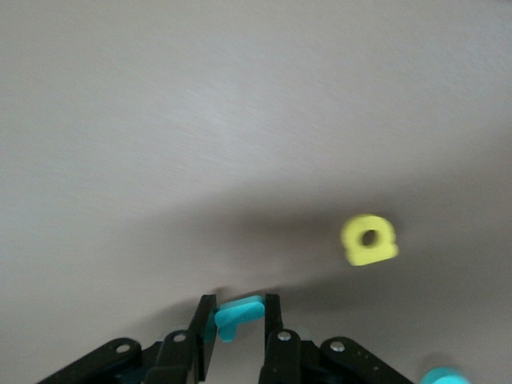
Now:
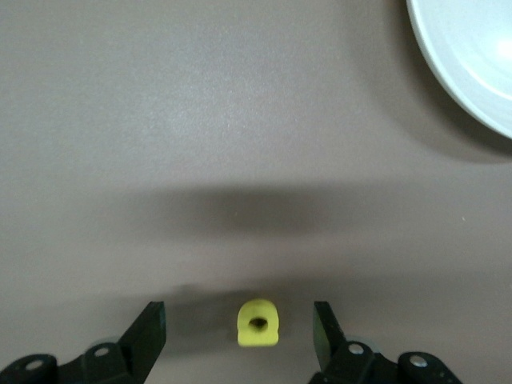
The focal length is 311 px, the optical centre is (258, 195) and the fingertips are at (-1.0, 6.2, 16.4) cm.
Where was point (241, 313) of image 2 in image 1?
[345, 231]
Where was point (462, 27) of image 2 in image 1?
out of view
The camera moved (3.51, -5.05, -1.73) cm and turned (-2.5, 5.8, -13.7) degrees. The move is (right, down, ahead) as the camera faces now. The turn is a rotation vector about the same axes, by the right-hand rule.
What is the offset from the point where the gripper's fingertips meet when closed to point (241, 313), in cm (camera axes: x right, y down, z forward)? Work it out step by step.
In image 1: (345, 231)
Lens distortion: small
With the camera's turn undone = (345, 231) rotated by (2.5, -5.8, 13.7) degrees = (303, 232)
Disparity in y = 232 - 313 = -81 px
Pixels from centre = 232 - 195 = 37 px
Depth = (focal length × move down - pixels from centre × move ahead) / disparity = (311 × (-5.05) - 37 × (-1.73)) / (-81) = (-1570.55 - (-64.01)) / (-81) = -1506.54 / (-81) = 18.6 cm
Right of the camera = (x - centre x) × depth / focal length = (241 - 258) × 18.6 / 311 = -1.0 cm
Down from the camera = (y - centre y) × depth / focal length = (313 - 195) × 18.6 / 311 = 7.1 cm
Offset = (right, down, depth) - fingertips = (-1.0, 7.1, 18.6) - (-1.0, 6.2, 16.4) = (0.0, 0.9, 2.2) cm
Between the fingers? no
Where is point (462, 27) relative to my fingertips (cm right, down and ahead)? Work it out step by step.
In image 1: out of view, so can't triangulate
Estimated depth ≈ 16.5 cm
Right of the camera ≈ 11.0 cm
Down from the camera ≈ -9.0 cm
Offset = (right, down, depth) - fingertips = (11.0, -9.0, 16.5) - (-1.0, 6.2, 16.4) = (12.0, -15.2, 0.1) cm
Between the fingers? no
